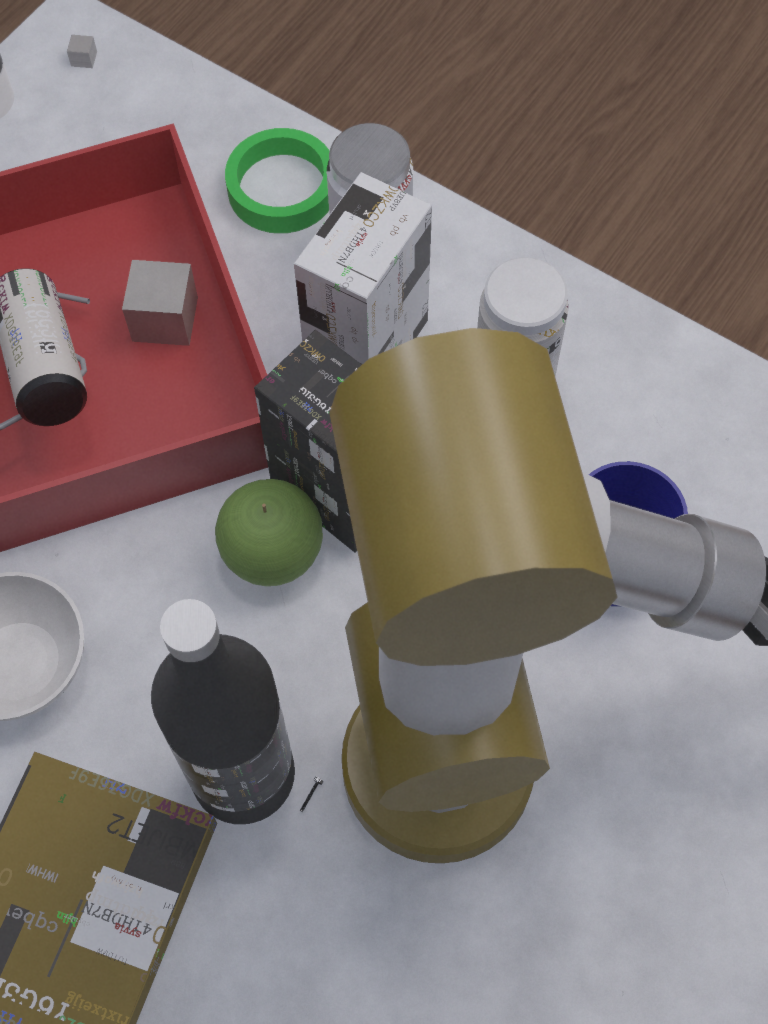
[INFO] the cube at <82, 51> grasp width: 2.6cm
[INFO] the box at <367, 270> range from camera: 102.7cm
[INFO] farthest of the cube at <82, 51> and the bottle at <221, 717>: the cube
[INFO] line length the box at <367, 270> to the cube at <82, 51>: 45.3cm
